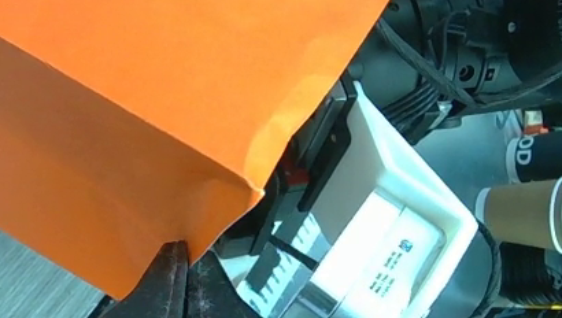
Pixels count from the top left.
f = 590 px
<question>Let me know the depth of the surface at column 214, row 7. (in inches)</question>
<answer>approx. 5.1 in</answer>
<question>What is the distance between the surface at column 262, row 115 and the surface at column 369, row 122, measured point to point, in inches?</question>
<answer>approx. 2.3 in</answer>
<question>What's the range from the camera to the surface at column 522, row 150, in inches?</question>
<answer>approx. 32.7 in</answer>
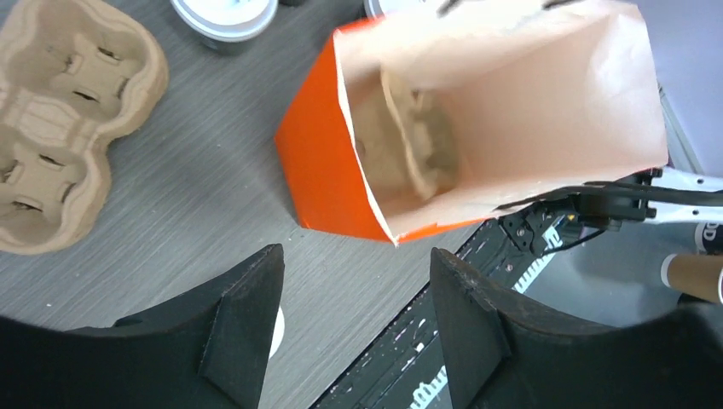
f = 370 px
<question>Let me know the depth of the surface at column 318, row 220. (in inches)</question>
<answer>approx. 13.5 in</answer>
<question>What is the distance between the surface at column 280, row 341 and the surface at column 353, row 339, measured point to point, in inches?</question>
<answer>approx. 3.6 in</answer>
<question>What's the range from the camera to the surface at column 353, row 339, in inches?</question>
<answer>approx. 18.5 in</answer>
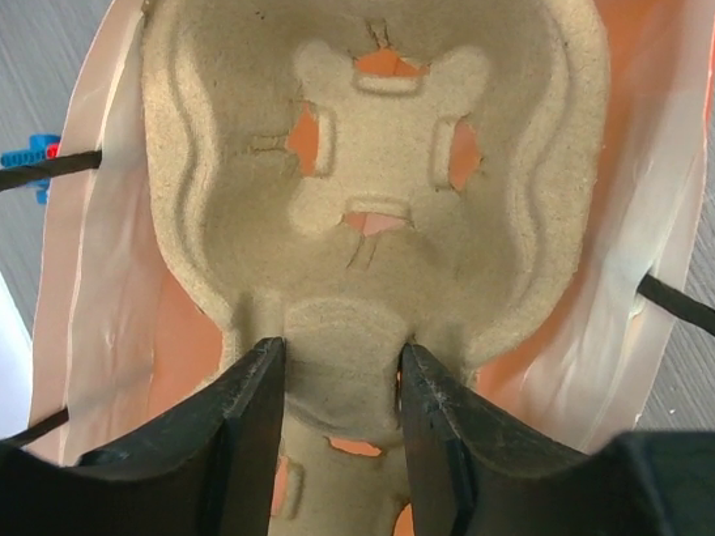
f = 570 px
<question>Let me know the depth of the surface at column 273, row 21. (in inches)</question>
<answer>approx. 5.7 in</answer>
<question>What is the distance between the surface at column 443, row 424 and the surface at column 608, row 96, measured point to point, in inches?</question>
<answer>approx. 3.1 in</answer>
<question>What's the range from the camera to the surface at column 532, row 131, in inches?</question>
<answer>approx. 4.9 in</answer>
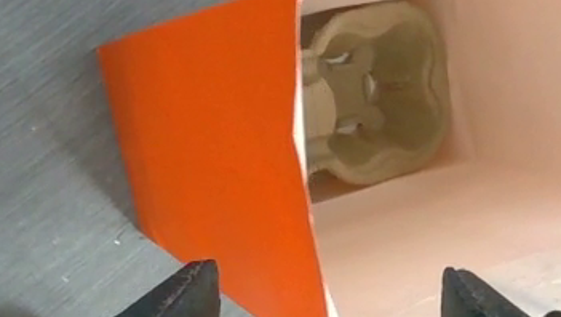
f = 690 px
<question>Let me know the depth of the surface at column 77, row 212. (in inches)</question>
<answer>approx. 15.7 in</answer>
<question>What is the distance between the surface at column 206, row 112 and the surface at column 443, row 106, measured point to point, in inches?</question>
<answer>approx. 9.4 in</answer>
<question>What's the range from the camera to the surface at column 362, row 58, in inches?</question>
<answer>approx. 17.4 in</answer>
